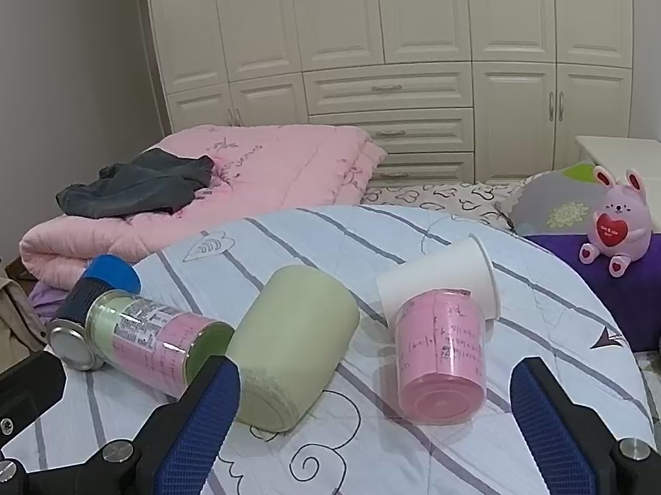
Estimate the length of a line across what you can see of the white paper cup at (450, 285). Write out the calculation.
Physical span ≈ 8.8 cm
Endpoints: (380, 302), (494, 275)
Span in pixels = √((494 - 380)² + (302 - 275)²) = 117 px
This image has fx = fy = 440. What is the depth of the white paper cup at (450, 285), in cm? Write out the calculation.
Depth = focal length × physical span / span in pixels = 440 × 8.8 / 117 = 33.1 cm
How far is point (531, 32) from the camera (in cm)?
171.3
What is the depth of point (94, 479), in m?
0.061
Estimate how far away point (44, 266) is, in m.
1.040
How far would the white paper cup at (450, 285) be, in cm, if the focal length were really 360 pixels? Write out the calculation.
Depth = focal length × physical span / span in pixels = 360 × 8.8 / 117 = 27.1 cm
